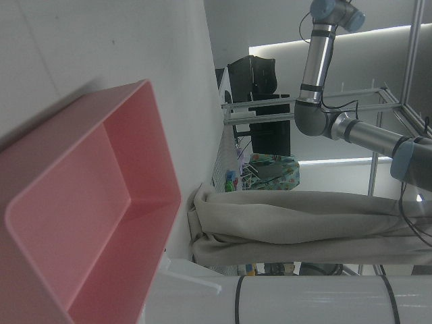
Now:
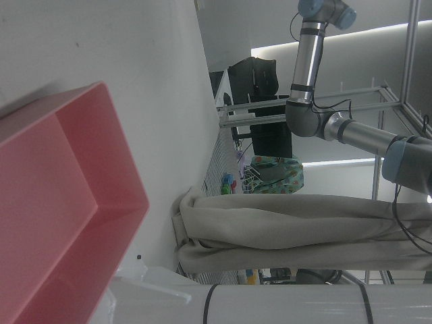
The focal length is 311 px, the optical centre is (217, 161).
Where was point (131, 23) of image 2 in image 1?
[154, 21]
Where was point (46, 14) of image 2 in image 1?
[89, 11]
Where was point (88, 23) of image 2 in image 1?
[121, 20]
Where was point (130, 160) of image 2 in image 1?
[167, 156]
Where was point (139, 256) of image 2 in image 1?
[165, 249]
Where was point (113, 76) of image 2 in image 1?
[141, 73]
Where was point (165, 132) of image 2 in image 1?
[181, 129]
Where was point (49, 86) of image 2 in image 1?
[92, 83]
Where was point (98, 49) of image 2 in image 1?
[130, 46]
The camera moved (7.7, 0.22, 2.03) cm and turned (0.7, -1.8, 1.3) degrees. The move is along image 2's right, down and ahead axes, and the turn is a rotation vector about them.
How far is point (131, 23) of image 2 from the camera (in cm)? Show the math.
Same point in image 1: (154, 21)
Lens distortion: small
Corrected for the turn = (154, 21) rotated by (-0.7, 1.8, -1.3) degrees = (161, 28)
Disparity in x = 161 - 131 = 30 px
Pixels from centre = 161 - 217 = -56 px
Depth = (focal length * move right - pixels from centre * move ahead) / disparity = (311 * 7.7 - (-56) * 2.03) / 30 = (2394.7 - (-113.68)) / 30 = 2508.38 / 30 = 83.6 cm
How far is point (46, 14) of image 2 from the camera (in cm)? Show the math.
Same point in image 1: (89, 11)
Lens distortion: small
Corrected for the turn = (89, 11) rotated by (-0.7, 1.8, -1.3) degrees = (98, 20)
Disparity in x = 98 - 46 = 52 px
Pixels from centre = 98 - 217 = -119 px
Depth = (focal length * move right - pixels from centre * move ahead) / disparity = (311 * 7.7 - (-119) * 2.03) / 52 = (2394.7 - (-241.57)) / 52 = 2636.27 / 52 = 50.7 cm
